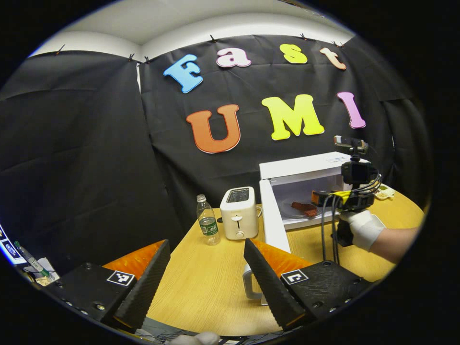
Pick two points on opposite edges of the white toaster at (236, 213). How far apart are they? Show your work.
Actual size ≈ 11.3 cm
Opposite edges: (221, 215), (256, 211)
Size in pixels = √((256 - 221)² + (215 - 211)²) = 35 px
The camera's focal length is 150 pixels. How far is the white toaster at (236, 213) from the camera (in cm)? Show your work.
Depth = focal length · actual size / size in pixels = 150 · 11.3 / 35 = 48.4 cm
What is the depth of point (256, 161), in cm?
82.4
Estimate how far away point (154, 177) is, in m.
0.831
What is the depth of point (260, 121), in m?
0.784
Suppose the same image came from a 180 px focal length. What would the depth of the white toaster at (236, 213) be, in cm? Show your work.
Depth = focal length · actual size / size in pixels = 180 · 11.3 / 35 = 58.1 cm
